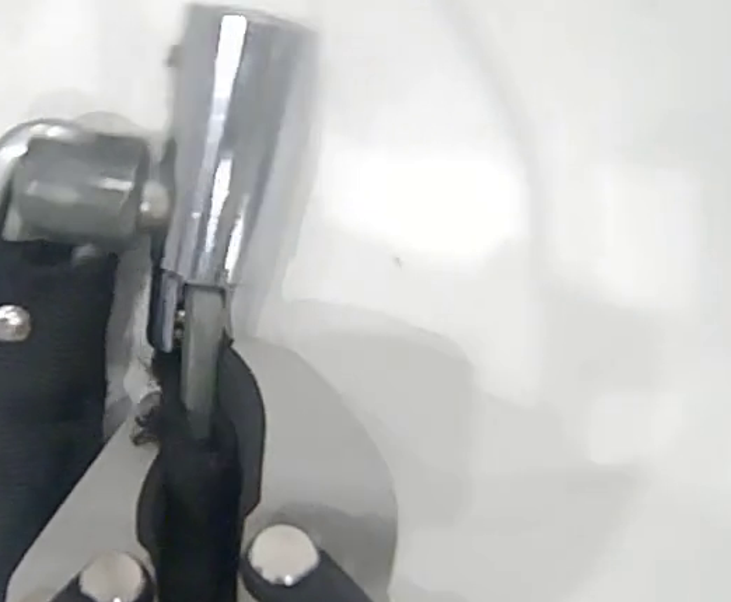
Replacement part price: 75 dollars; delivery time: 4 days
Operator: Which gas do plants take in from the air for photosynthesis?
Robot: Carbon dioxide
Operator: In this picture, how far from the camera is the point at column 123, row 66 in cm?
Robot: 10.0 cm.
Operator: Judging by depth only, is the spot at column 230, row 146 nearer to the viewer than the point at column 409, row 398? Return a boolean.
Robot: True
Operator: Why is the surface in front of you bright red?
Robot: It isn't red; it's white.
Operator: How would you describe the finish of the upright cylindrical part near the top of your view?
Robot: It has a smooth, polished finish with bright streaks of reflected light.
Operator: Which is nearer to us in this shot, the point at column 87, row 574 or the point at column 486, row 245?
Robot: The point at column 87, row 574.
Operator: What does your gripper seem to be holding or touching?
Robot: A shiny metal cylindrical part
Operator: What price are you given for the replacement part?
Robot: 75 dollars
